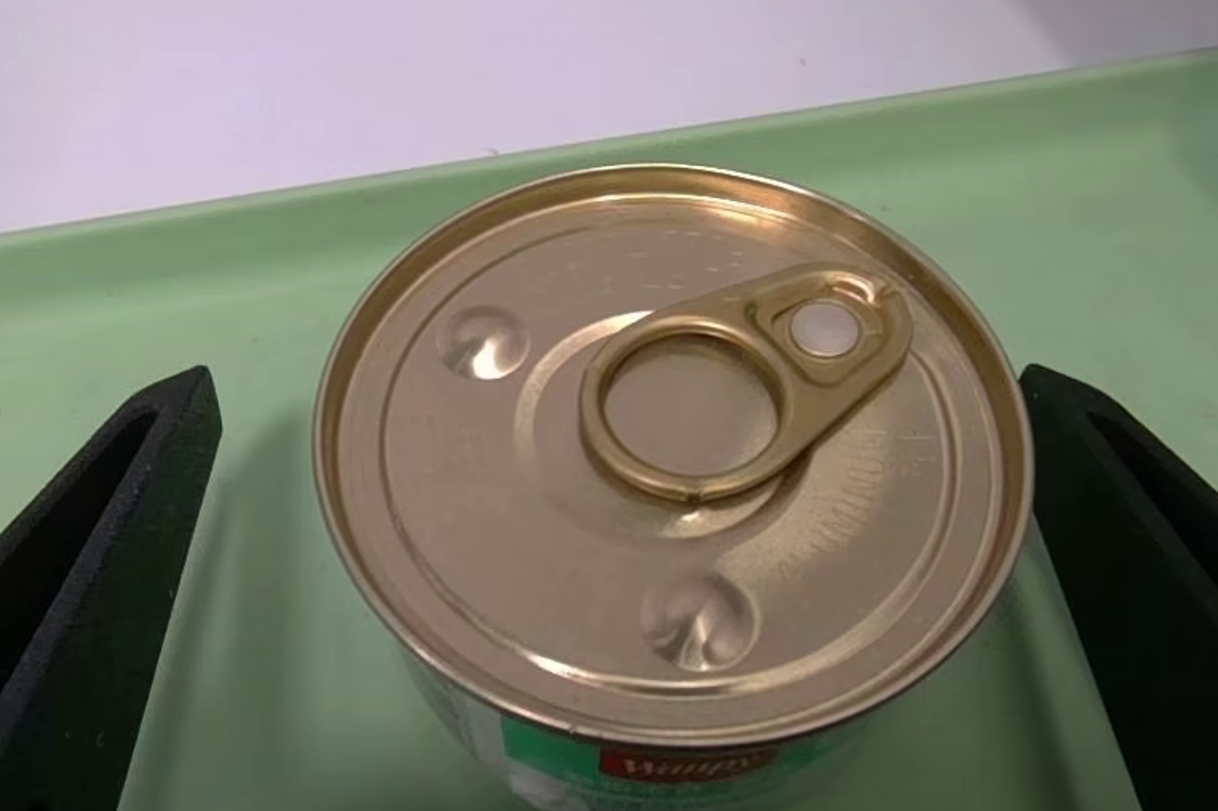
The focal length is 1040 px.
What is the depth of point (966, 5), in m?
0.199
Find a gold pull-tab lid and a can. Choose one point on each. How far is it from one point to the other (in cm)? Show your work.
Gold pull-tab lid: at (813, 320), depth ≈ 10.6 cm
Can: at (672, 431), depth ≈ 10.0 cm
Difference across the image ≈ 1.9 cm
Depth difference = 10.6 − 10.0 = 0.6 cm
Distance = √(difference across the image² + depth difference²) = √(1.9² + 0.6²) = 2.0 cm
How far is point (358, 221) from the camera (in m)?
0.157
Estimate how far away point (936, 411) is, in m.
0.100
